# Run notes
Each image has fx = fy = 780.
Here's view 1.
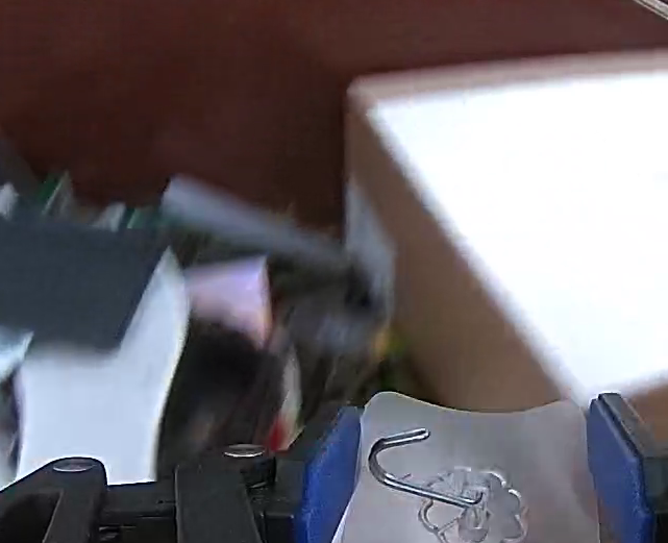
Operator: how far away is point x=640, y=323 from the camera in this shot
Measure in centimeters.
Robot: 44.9
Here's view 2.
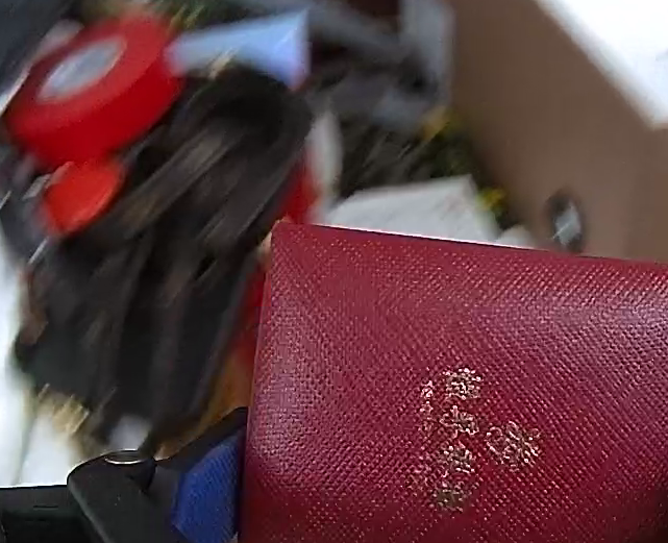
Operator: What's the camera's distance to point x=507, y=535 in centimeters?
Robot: 11.5
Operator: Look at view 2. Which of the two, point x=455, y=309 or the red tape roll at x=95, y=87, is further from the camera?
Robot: red tape roll at x=95, y=87
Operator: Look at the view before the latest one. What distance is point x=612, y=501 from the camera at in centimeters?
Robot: 11.0
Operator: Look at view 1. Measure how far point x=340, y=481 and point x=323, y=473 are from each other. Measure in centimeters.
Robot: 0.9
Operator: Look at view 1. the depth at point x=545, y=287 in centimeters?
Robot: 48.1
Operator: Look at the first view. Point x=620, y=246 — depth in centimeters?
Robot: 51.1
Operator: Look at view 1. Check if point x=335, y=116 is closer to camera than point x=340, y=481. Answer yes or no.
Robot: no
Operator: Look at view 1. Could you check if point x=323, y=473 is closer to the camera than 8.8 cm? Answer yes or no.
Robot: no
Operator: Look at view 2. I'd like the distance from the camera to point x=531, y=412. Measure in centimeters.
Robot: 11.6
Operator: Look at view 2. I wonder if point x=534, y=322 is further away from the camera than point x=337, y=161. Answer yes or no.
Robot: no
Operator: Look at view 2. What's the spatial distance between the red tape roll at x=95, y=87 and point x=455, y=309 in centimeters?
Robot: 20.2
